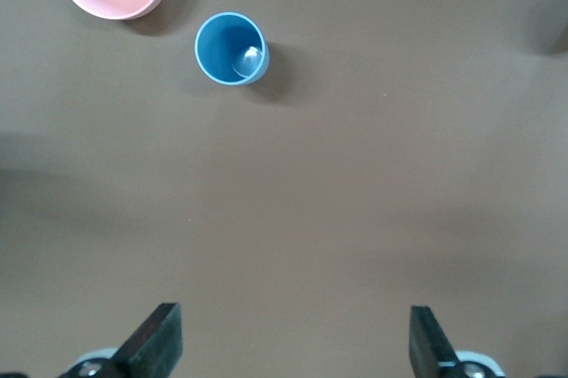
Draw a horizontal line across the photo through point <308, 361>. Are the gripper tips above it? yes
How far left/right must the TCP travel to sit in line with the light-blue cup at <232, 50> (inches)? left 4.4 inches
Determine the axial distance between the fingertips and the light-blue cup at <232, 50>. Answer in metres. 0.386 metres
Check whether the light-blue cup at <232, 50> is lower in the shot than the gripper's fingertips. no
